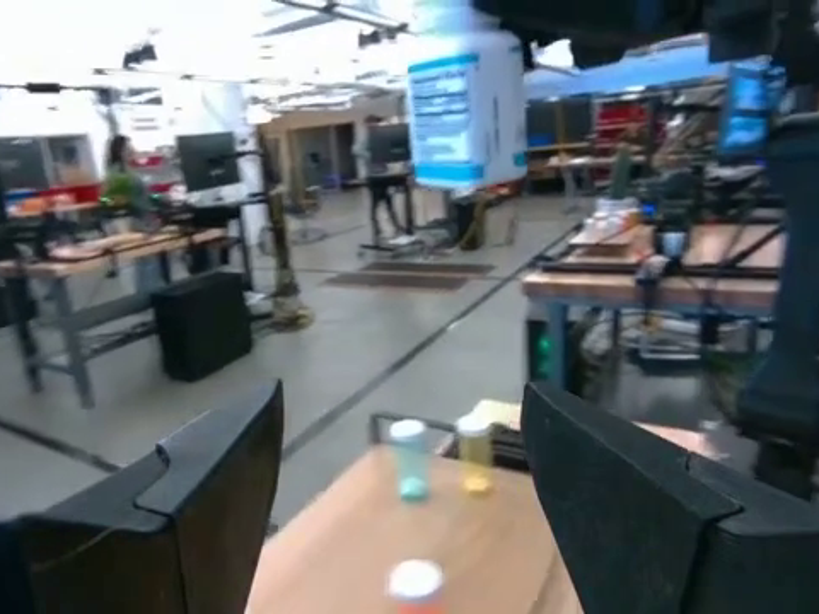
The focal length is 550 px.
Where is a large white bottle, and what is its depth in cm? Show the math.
Position in the image: (468, 96)
Endpoints: (408, 95), (524, 95)
Size in the image = 524 - 408 = 116 px
Actual size ~ 5.5 cm
Depth = focal length * actual size / size in the image = 550 * 5.5 / 116 = 26.1 cm
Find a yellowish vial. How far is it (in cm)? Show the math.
Position in the image: (475, 427)
Endpoints: (472, 413), (478, 493)
Size in the image = sqrt((478 - 472)**2 + (493 - 413)**2) = 80 px
Actual size ~ 6.8 cm
Depth = focal length * actual size / size in the image = 550 * 6.8 / 80 = 46.8 cm
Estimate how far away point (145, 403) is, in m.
3.141
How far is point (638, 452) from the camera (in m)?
0.074
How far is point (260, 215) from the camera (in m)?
5.074
